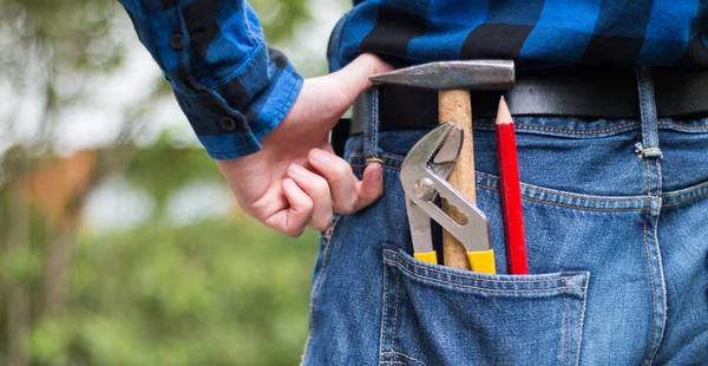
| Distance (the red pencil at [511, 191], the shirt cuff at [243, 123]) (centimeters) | 19.8 |
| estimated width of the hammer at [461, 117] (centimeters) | 10.1 |
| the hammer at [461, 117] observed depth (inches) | 28.5 |
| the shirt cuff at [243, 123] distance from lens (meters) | 0.732 |
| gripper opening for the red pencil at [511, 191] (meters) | 0.013 |
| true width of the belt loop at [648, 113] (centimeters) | 1.0 |
